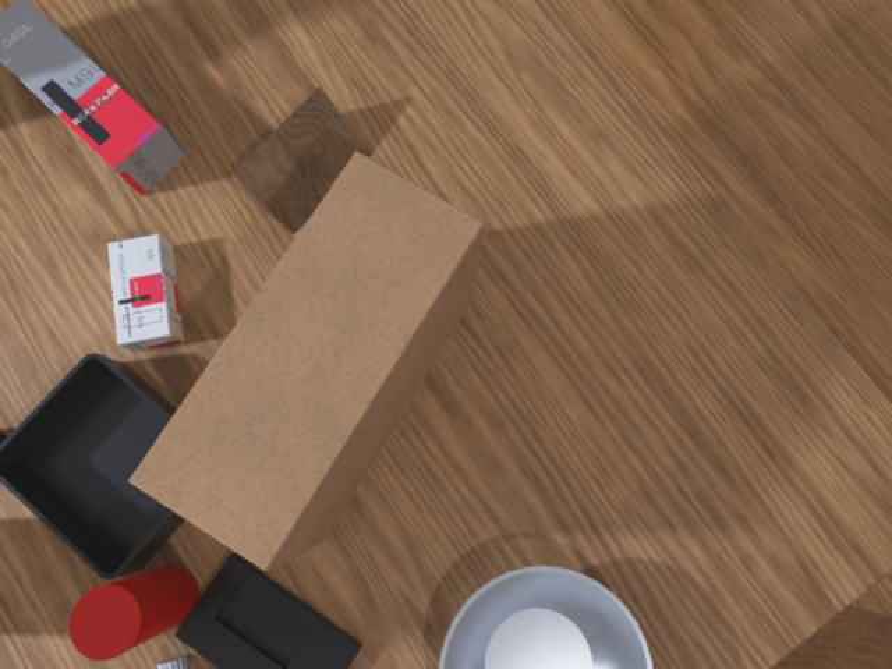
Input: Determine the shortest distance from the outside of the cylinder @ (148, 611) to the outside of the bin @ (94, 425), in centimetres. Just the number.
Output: 0.7
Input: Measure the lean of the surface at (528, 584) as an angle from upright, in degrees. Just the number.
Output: 38
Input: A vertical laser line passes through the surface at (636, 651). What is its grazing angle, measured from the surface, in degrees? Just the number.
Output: 30
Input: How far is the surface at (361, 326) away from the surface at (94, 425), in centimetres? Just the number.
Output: 25.3
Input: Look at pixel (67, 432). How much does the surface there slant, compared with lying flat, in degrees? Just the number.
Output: 0
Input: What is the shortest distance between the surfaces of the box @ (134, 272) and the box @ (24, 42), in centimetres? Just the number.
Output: 4.4
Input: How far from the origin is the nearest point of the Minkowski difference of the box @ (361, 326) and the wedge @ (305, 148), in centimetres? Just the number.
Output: 5.7
